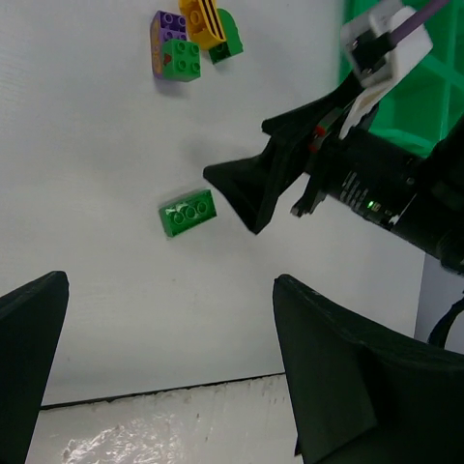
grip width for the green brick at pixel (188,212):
3.3 cm
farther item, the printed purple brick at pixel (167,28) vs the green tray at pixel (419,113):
The green tray
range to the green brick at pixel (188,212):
40.0 cm
